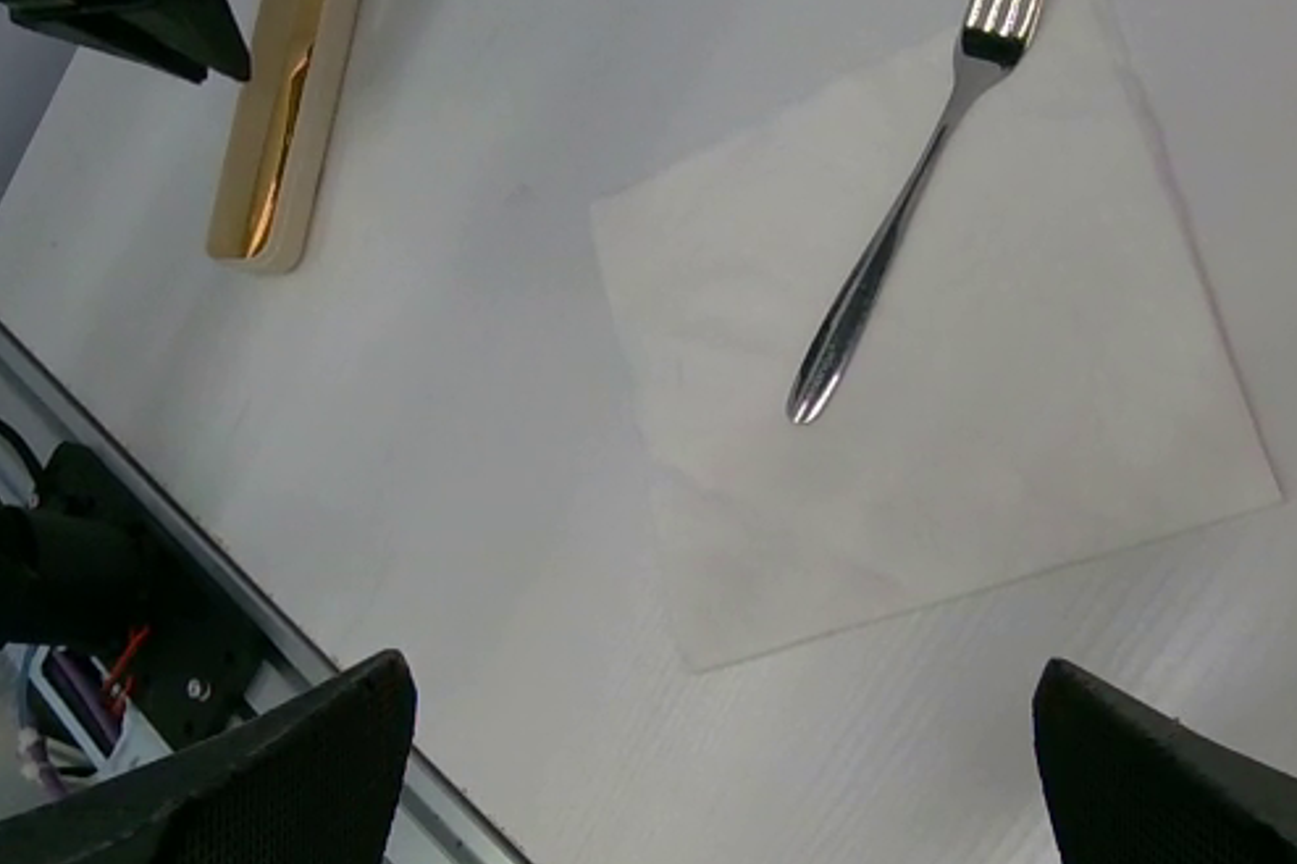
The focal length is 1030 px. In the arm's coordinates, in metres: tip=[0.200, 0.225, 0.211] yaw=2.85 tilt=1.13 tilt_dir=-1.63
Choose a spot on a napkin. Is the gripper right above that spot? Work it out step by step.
Napkin: pixel (1035, 413)
Where the gripper would land: (1004, 721)
Error right in the picture ≈ 0.015 m
Error up in the picture ≈ 0.097 m
Picture right, in the arm's axes = (cos(yaw), sin(yaw)) = (cos(2.85), sin(2.85)) = (-0.958, 0.287)
Picture up, in the arm's axes = (-sin(yaw), cos(yaw)) = (-0.287, -0.958)
Move = error right * picture right + error up * picture up = 0.015 * (-0.958, 0.287) + 0.097 * (-0.287, -0.958) = (-0.042, -0.089) m
Target = tip + move = (0.200, 0.225) + (-0.042, -0.089) = (0.158, 0.136) m
Distance to move = sqrt((-0.042)^2 + (-0.089)^2) = 0.098 m
Lined up (within 0.02 m)? 0.098 >= 0.02, so no
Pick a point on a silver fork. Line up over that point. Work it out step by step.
Silver fork: pixel (1006, 6)
Where the gripper would land: (1004, 721)
Error right in the picture ≈ 0.015 m
Error up in the picture ≈ 0.243 m
Picture right, in the arm's axes = (cos(yaw), sin(yaw)) = (cos(2.85), sin(2.85)) = (-0.958, 0.287)
Picture up, in the arm's axes = (-sin(yaw), cos(yaw)) = (-0.287, -0.958)
Move = error right * picture right + error up * picture up = 0.015 * (-0.958, 0.287) + 0.243 * (-0.287, -0.958) = (-0.084, -0.228) m
Target = tip + move = (0.200, 0.225) + (-0.084, -0.228) = (0.116, -0.003) m
Distance to move = sqrt((-0.084)^2 + (-0.228)^2) = 0.243 m
Already lined up (within 0.02 m)? 0.243 >= 0.02, so no
